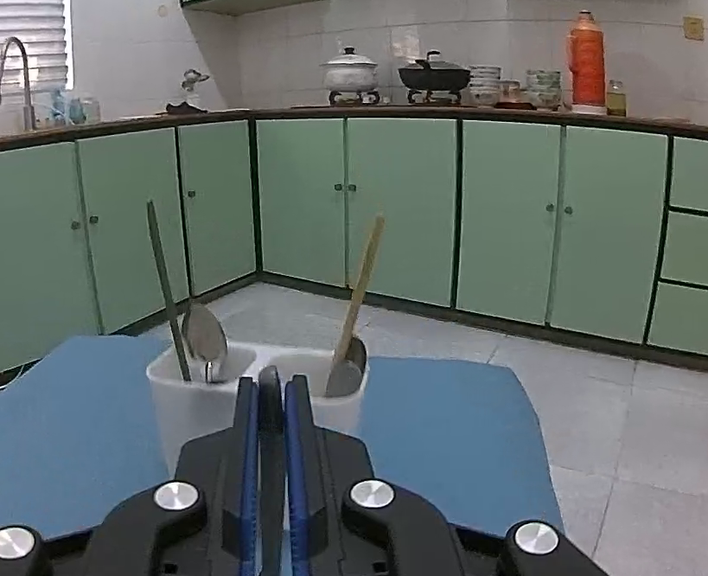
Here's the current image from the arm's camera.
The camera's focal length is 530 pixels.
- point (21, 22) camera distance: 166cm
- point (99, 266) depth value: 166cm
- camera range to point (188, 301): 207cm
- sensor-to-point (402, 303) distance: 211cm
